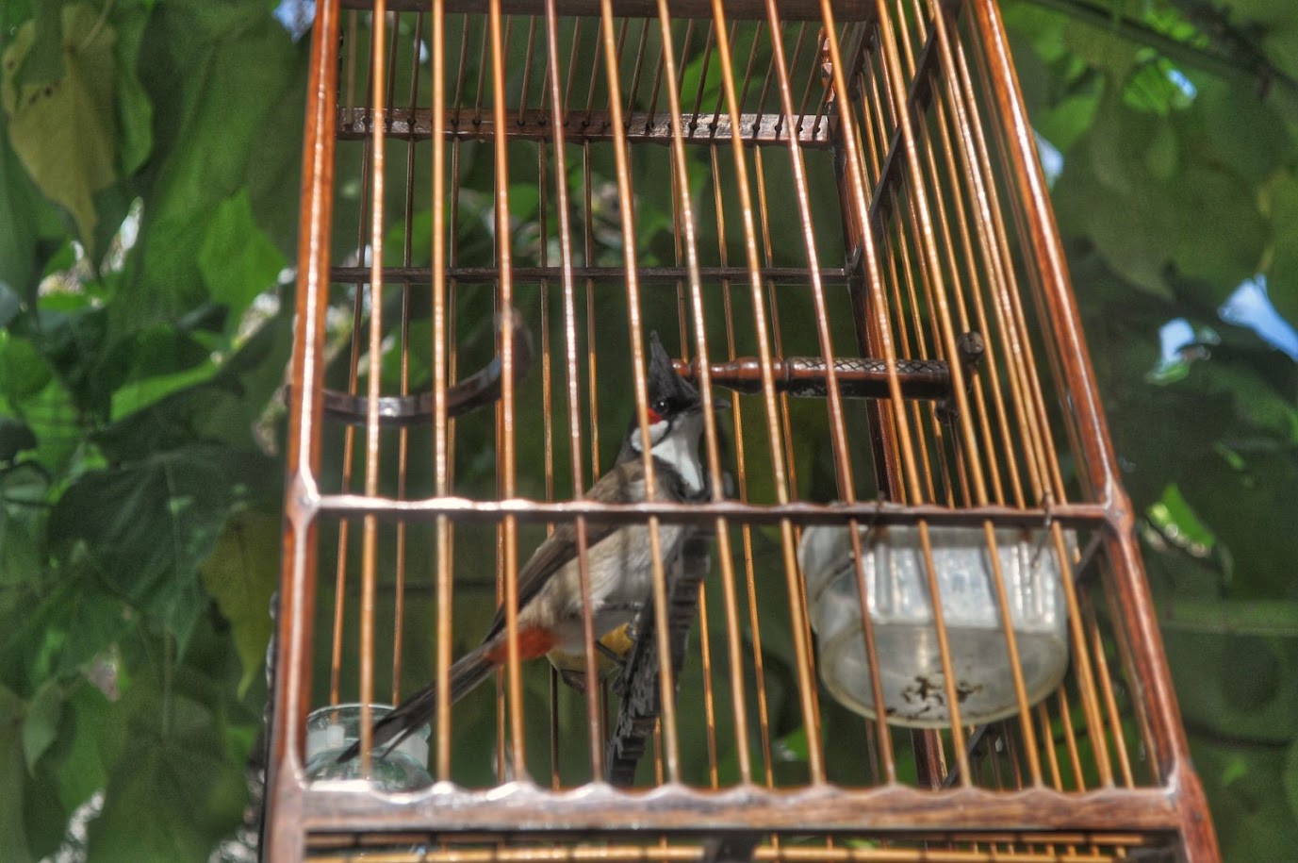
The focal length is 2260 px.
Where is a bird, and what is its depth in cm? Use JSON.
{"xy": [603, 559], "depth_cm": 85.6}
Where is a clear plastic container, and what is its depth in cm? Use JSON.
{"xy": [918, 626], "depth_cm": 64.9}
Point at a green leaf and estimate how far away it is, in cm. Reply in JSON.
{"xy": [154, 525], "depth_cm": 99.8}
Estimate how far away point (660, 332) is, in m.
1.010
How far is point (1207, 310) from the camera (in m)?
1.125
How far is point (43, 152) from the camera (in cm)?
96.5
